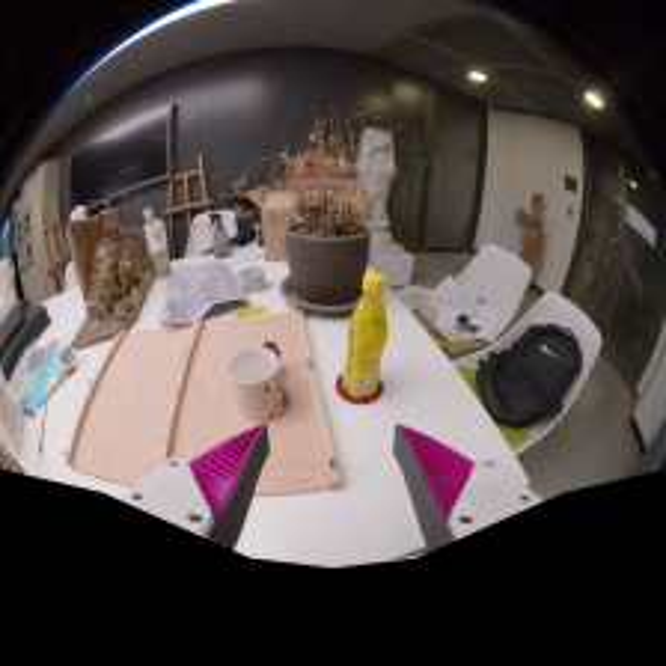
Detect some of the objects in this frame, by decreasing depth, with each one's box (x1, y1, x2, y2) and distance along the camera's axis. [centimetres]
1. wooden sculpture: [514, 193, 544, 282], 225.1 cm
2. wooden easel: [164, 152, 214, 259], 206.5 cm
3. white statue: [357, 128, 404, 256], 195.5 cm
4. white statue: [143, 208, 169, 277], 187.7 cm
5. white chair: [184, 211, 238, 256], 171.4 cm
6. white chair: [455, 244, 532, 336], 114.5 cm
7. cardboard box: [262, 190, 303, 262], 87.1 cm
8. black backpack: [476, 324, 583, 428], 69.9 cm
9. potted dried plant: [277, 113, 369, 306], 59.0 cm
10. white mug: [229, 342, 285, 422], 45.3 cm
11. beige wooden board: [71, 312, 342, 494], 43.0 cm
12. yellow bottle: [342, 274, 387, 398], 37.6 cm

